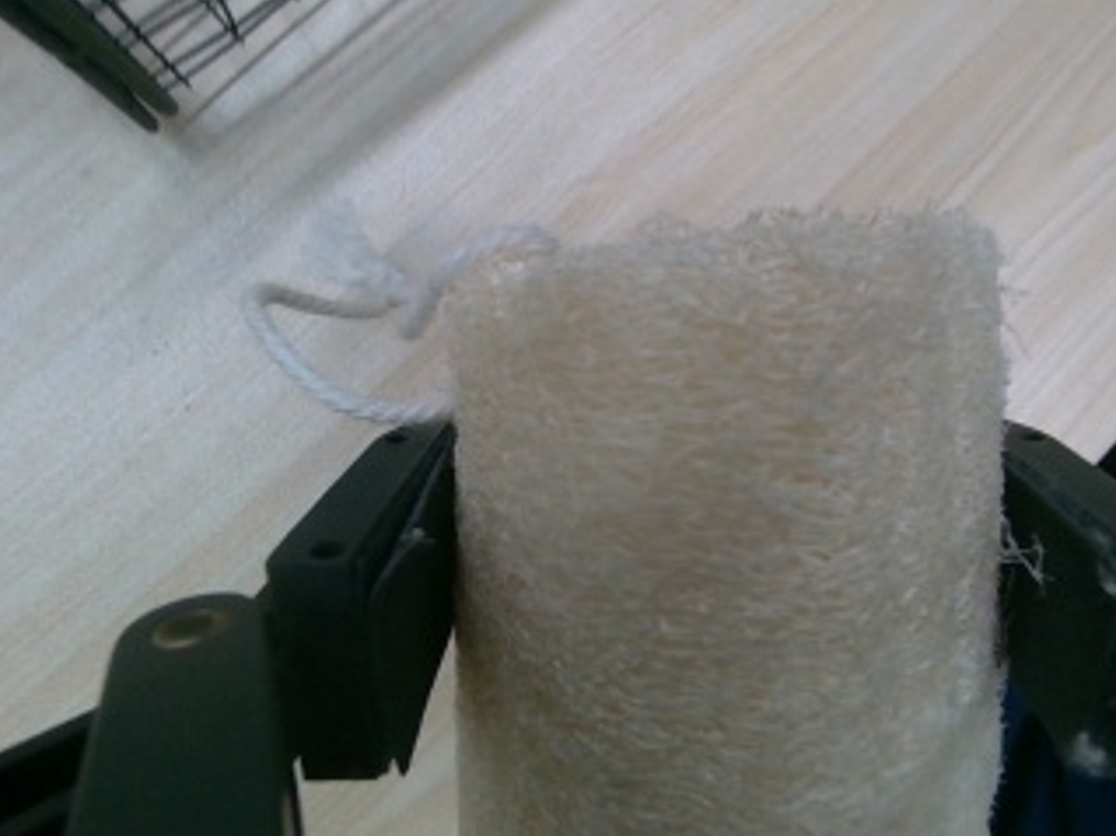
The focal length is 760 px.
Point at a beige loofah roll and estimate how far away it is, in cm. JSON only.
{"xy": [732, 575], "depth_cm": 6.6}
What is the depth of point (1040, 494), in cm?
7.8
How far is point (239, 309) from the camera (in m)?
0.149
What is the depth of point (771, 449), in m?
0.065
